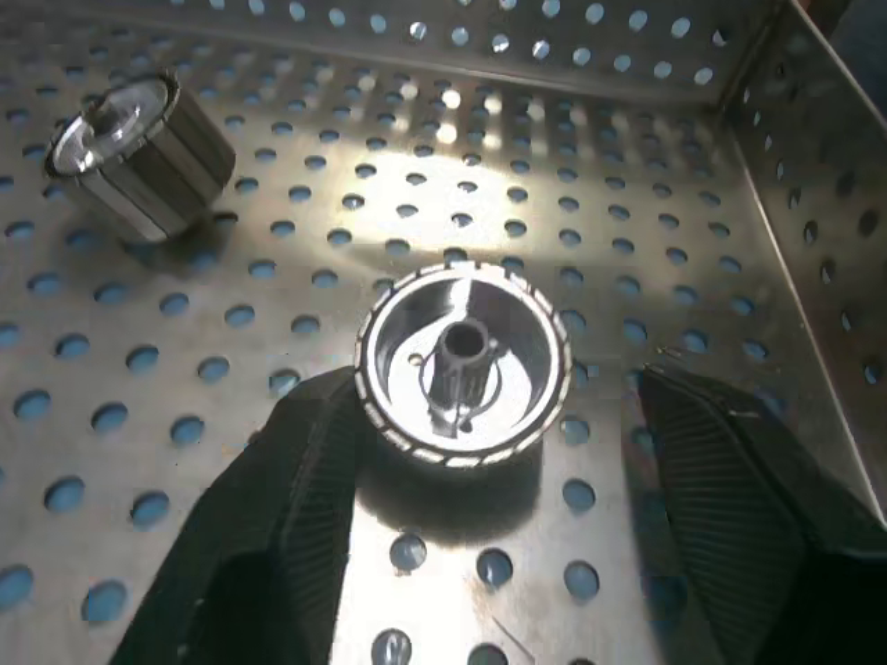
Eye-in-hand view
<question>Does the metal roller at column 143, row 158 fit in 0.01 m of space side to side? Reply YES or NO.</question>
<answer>NO</answer>
